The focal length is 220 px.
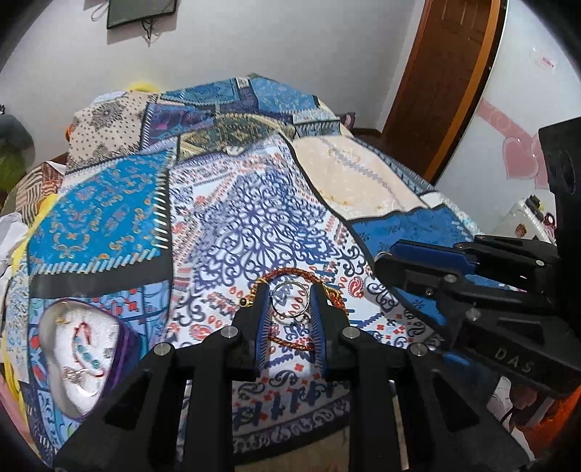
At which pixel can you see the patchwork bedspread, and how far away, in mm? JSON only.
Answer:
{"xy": [254, 203], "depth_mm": 185}

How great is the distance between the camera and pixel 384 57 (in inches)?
53.95

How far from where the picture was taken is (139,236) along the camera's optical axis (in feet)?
0.642

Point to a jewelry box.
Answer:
(81, 348)

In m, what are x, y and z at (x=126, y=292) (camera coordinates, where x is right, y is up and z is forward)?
(-0.149, -0.053, 0.157)

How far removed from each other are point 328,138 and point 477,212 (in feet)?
3.275

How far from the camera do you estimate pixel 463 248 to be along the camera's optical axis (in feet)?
0.379

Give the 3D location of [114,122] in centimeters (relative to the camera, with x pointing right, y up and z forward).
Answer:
(-42.5, 26.8, 35.9)

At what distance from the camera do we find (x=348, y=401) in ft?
0.295

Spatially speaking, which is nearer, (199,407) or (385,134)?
(199,407)

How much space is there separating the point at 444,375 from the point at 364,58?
6.697 feet

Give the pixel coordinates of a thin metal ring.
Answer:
[289,300]

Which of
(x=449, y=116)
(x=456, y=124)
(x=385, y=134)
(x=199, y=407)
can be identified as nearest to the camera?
(x=199, y=407)

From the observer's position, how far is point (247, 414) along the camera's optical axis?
0.085m

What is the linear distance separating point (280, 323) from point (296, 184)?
0.469 feet

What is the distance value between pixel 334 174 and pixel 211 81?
4.325ft

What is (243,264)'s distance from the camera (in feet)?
0.494

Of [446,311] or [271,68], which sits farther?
[271,68]

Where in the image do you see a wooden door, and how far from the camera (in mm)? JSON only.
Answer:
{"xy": [443, 72], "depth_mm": 1085}

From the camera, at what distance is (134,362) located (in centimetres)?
11.4

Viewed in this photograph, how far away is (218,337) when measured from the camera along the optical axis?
0.242 feet
